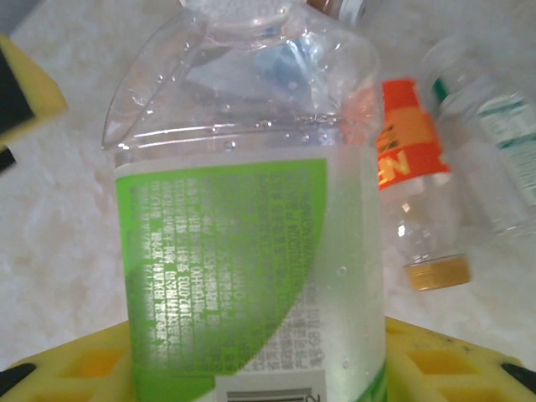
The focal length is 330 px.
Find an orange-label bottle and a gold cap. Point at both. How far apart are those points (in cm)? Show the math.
Orange-label bottle: pixel (410, 151), depth ≈ 22.2 cm
Gold cap: pixel (445, 272), depth ≈ 21.0 cm
Offset in the image plane ≈ 8.2 cm
Depth offset = 22.2 - 21.0 = 1.2 cm
Distance = sqrt(offset in the image plane^2 + depth offset^2) = sqrt(8.2^2 + 1.2^2) = 8.3 cm
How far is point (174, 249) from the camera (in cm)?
6.0
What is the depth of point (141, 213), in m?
0.06
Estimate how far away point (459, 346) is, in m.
0.07
